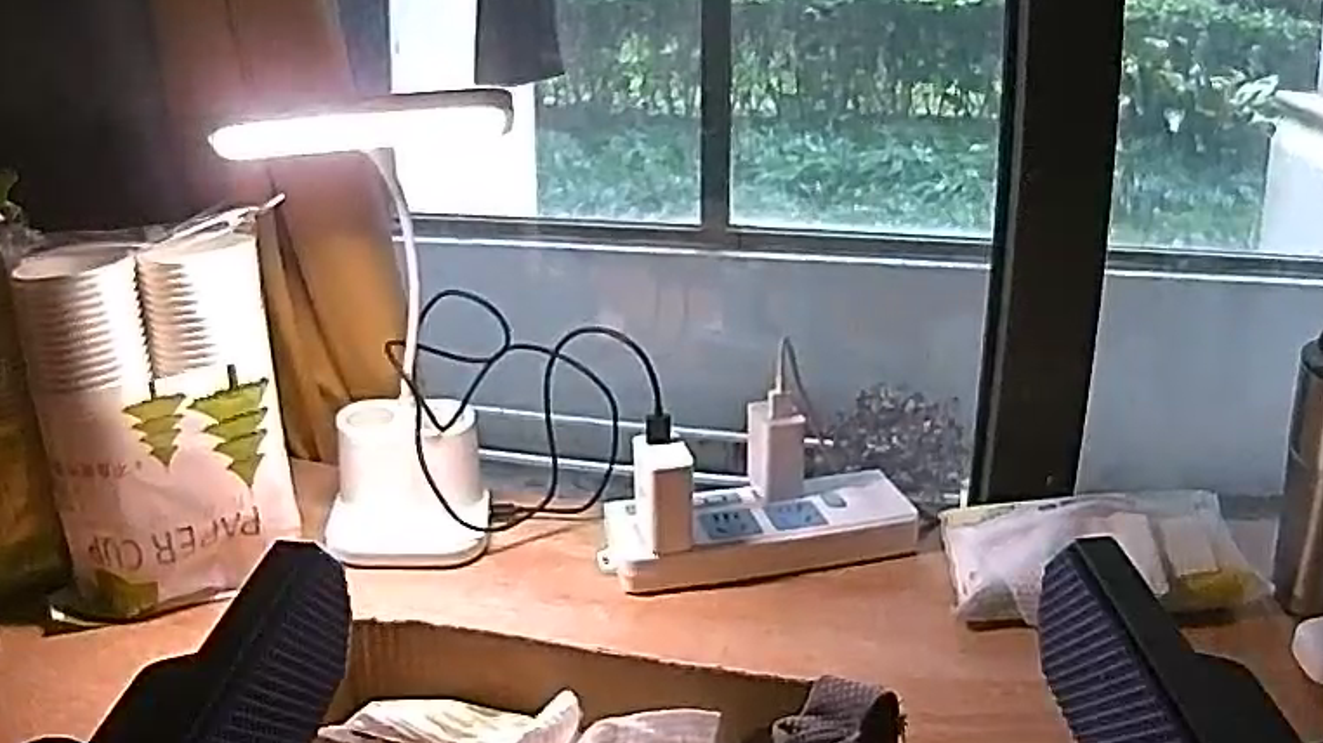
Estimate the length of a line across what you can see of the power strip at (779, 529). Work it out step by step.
Actual span ~ 19.7 cm
Opposite edges: (601, 551), (917, 512)
Span in the image = sqrt((917 - 601)**2 + (551 - 512)**2) = 318 px
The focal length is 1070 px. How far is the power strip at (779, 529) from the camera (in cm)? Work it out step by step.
Depth = focal length * actual span / span in the image = 1070 * 19.7 / 318 = 66.3 cm
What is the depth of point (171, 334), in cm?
53.4
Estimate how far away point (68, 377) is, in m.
0.497
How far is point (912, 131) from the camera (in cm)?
80.0
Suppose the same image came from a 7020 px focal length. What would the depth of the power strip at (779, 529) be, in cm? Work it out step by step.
Depth = focal length * actual span / span in the image = 7020 * 19.7 / 318 = 434.9 cm
